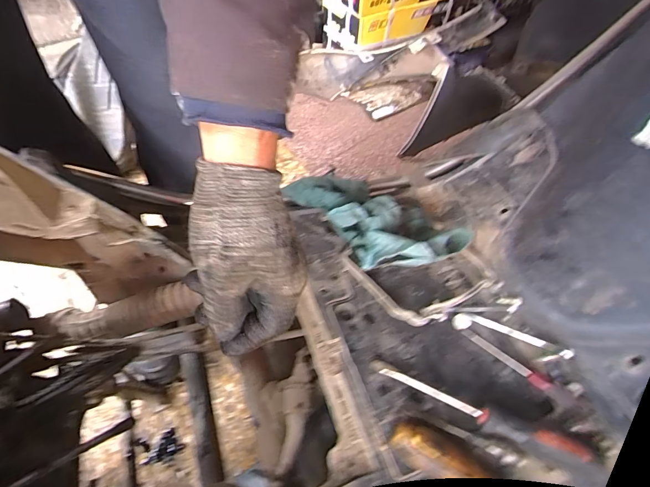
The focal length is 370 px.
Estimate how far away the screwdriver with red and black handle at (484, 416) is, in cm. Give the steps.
Edges: (378, 373), (593, 457)
Actual size across the line of sight ≈ 19.7 cm
Size in the image = √((593 − 378)² + (457 − 373)²) = 231 px
Distance = focal length × actual size / size in the image = 370 × 19.7 / 231 = 31.6 cm
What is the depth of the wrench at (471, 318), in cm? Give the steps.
Edges: (452, 319), (572, 351)
Actual size across the line of sight ≈ 12.4 cm
Size in the image = √((572 − 452)² + (351 − 319)²) = 124 px
Distance = focal length × actual size / size in the image = 370 × 12.4 / 124 = 37.0 cm
